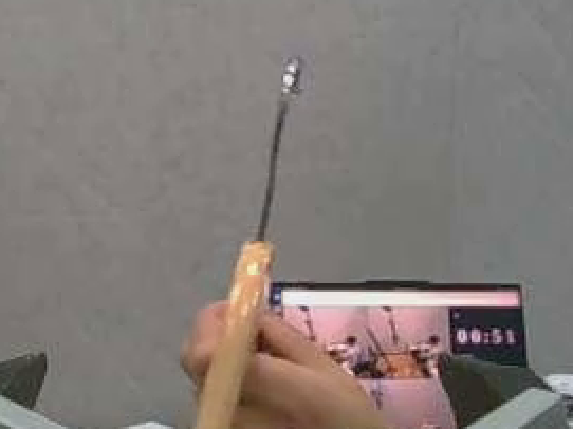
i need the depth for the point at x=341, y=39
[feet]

4.1 feet

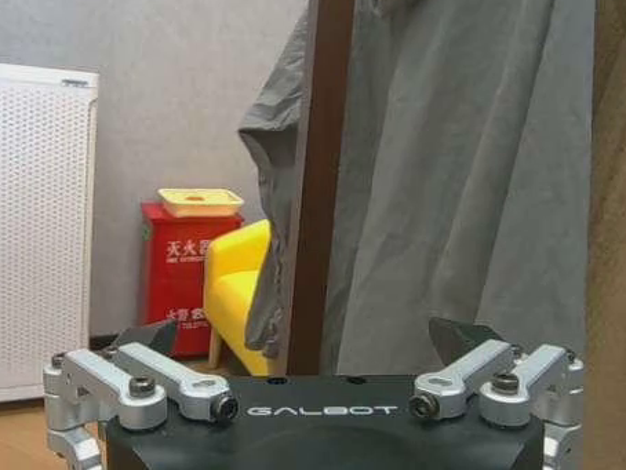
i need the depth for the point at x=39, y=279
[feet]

4.8 feet

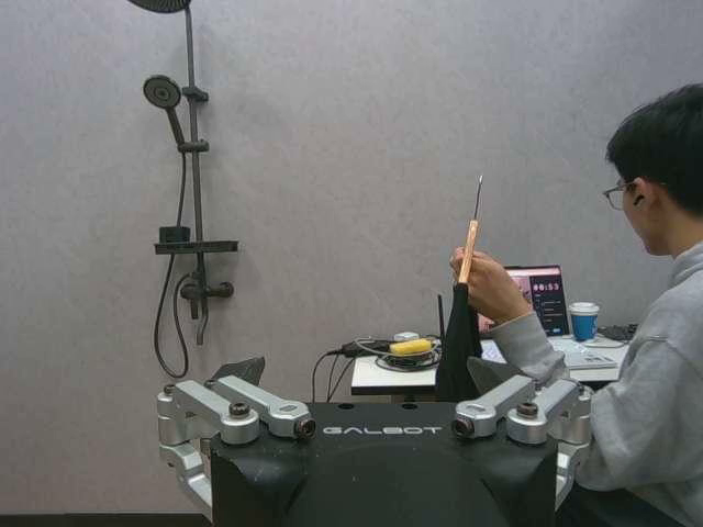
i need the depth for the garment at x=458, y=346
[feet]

1.9 feet

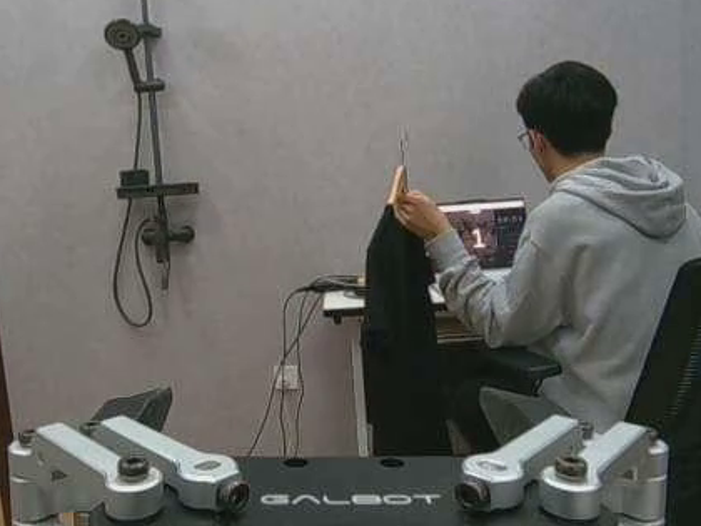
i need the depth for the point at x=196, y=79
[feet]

7.5 feet

